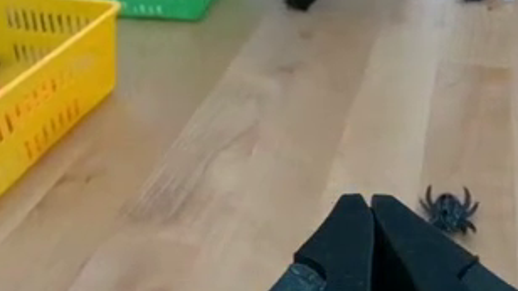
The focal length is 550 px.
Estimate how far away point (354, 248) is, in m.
0.079
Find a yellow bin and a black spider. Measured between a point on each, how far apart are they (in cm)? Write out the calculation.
Yellow bin: pixel (21, 42), depth: about 36.3 cm
Black spider: pixel (449, 212), depth: about 25.7 cm
Offset in the image plane: about 27.8 cm
Depth offset = 36.3 - 25.7 = 10.6 cm
Distance = sqrt(offset in the image plane^2 + depth offset^2) = sqrt(27.8^2 + 10.6^2) = 29.8 cm
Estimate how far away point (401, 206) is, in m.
0.097
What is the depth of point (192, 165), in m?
0.295
